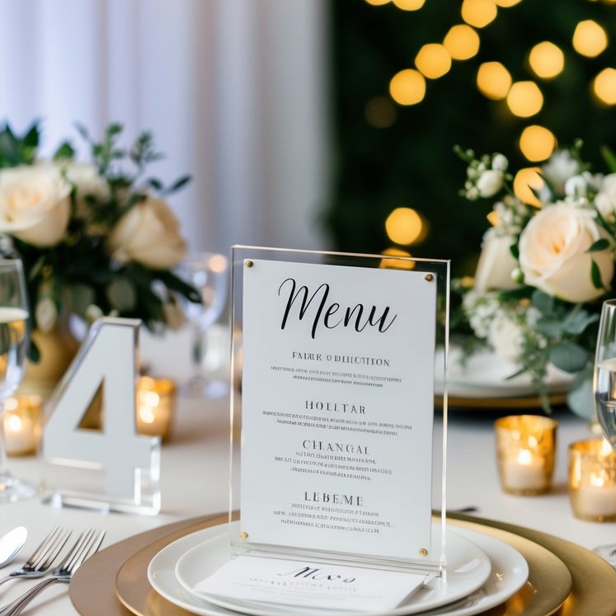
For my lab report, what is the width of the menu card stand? About 13.1 cm.
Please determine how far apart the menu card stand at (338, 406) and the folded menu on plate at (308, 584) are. About 11.3 cm.
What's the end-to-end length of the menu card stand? About 19.3 cm.
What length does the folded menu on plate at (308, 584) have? About 13.2 cm.
